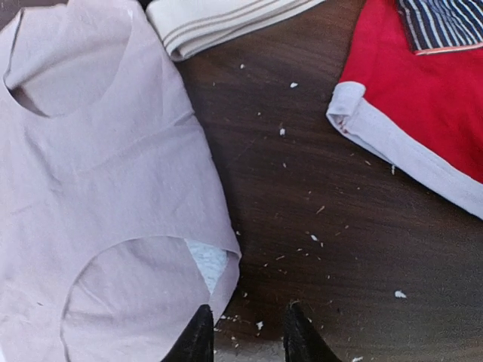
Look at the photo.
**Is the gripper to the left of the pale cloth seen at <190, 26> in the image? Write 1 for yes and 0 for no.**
0

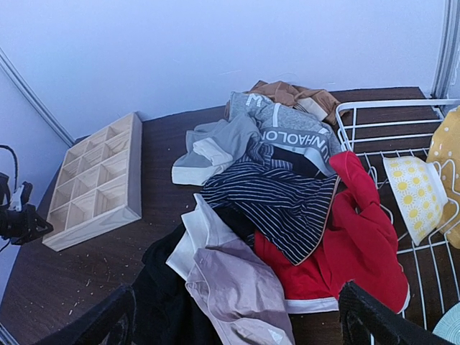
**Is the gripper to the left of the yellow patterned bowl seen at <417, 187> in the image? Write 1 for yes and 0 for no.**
1

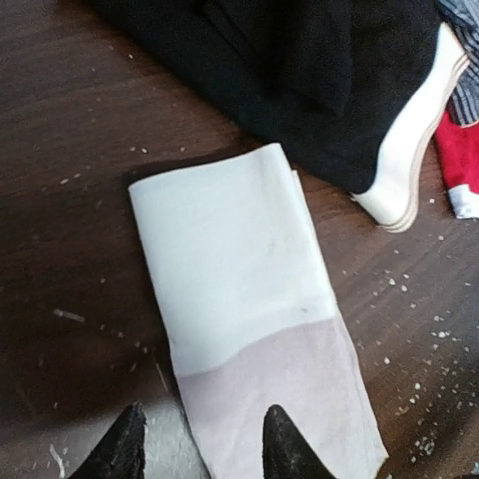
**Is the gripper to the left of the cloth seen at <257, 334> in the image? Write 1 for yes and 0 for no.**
1

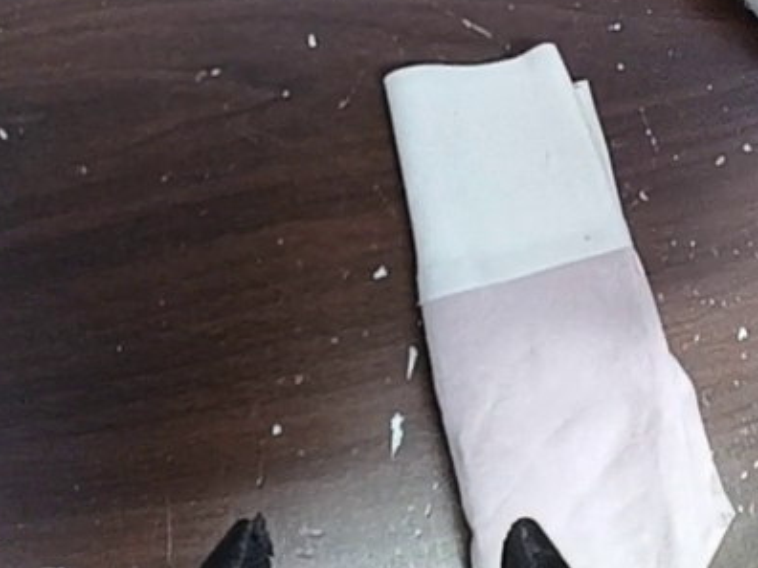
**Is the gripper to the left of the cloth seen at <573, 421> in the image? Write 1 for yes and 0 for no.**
1

